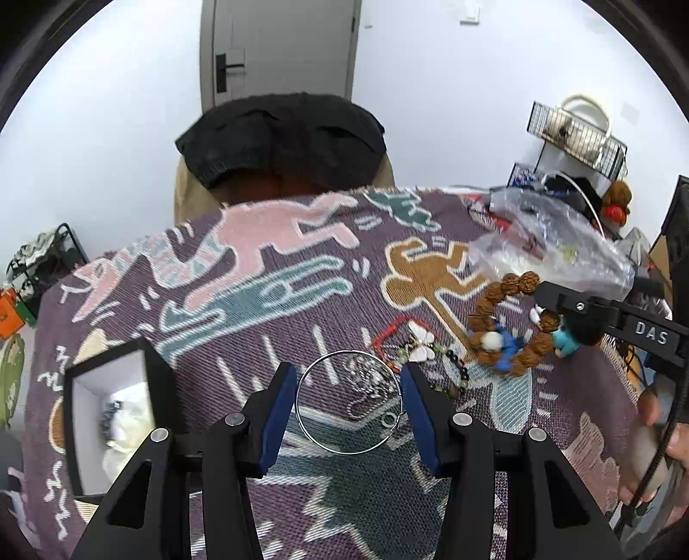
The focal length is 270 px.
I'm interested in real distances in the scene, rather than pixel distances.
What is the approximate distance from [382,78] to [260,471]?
153.6cm

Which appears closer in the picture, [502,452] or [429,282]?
[502,452]

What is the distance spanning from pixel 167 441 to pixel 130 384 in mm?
190

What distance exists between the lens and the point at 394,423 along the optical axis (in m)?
0.196

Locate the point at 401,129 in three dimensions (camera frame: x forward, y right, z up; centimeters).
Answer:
(107.1, 26.7, 81.9)

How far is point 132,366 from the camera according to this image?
168 mm

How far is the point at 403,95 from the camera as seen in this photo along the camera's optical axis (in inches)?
37.66

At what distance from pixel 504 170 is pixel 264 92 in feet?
4.146

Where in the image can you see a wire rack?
(577, 134)

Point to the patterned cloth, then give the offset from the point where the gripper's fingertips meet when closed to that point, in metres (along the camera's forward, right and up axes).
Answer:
(267, 280), offset (0.160, -0.089, 0.056)

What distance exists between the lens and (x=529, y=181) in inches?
21.16

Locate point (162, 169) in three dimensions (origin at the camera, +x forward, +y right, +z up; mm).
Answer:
(1093, -1037, 736)

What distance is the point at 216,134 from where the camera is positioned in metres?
0.414

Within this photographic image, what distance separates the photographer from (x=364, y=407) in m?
0.204

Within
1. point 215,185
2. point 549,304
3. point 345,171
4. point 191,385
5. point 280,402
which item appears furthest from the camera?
point 345,171

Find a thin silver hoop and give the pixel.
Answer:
(345,452)

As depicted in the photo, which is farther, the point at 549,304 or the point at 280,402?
the point at 549,304

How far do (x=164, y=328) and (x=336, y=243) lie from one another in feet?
0.773

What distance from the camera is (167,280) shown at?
0.911ft

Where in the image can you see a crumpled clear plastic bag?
(547, 246)

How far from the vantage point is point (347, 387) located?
8.49 inches

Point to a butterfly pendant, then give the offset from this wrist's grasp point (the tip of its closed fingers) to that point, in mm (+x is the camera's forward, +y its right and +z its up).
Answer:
(422, 347), offset (99, 69, -8)

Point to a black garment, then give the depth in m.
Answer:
(284, 138), 0.487 m
